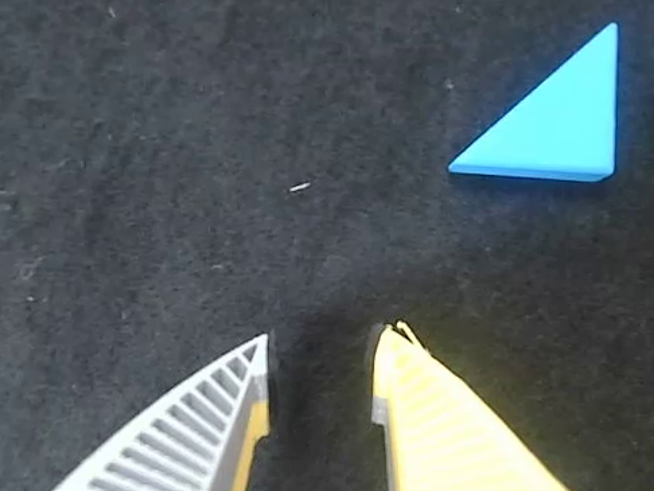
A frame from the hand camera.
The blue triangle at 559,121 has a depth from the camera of 5.2 in.
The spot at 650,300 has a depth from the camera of 5.5 in.
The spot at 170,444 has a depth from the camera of 3.6 in.
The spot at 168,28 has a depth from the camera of 5.3 in.
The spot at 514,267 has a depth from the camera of 5.4 in.
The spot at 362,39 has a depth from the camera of 5.4 in.
